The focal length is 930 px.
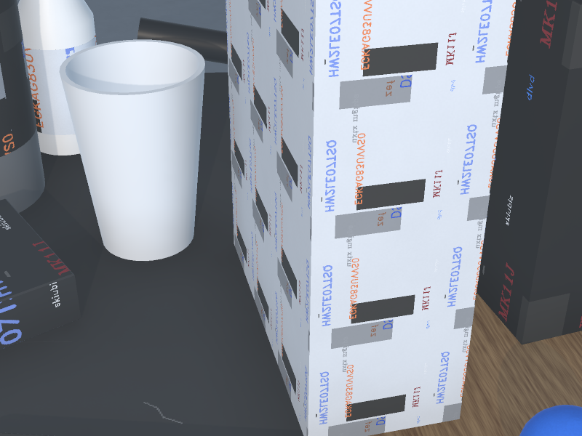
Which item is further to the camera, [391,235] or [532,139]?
[532,139]

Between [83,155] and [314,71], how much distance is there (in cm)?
21.8

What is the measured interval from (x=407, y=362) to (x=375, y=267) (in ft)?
0.172

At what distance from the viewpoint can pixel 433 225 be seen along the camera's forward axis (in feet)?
1.135

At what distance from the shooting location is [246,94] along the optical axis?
426 mm

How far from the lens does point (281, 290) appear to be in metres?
0.402

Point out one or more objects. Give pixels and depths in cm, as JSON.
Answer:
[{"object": "cup", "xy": [139, 141], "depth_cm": 46.3}]

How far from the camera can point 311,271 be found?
0.343m

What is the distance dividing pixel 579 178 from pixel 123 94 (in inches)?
8.48

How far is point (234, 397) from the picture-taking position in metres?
0.419

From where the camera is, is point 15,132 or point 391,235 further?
point 15,132

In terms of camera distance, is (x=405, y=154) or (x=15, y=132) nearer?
(x=405, y=154)

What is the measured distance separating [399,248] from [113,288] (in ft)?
0.644

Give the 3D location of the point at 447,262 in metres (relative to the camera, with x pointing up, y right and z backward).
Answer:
(-0.017, 0.060, -0.357)

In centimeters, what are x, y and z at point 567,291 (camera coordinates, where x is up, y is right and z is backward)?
(-3.5, 13.1, -43.9)

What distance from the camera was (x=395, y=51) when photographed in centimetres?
30.5

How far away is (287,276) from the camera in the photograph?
386 millimetres

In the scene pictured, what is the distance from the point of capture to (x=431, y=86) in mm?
315
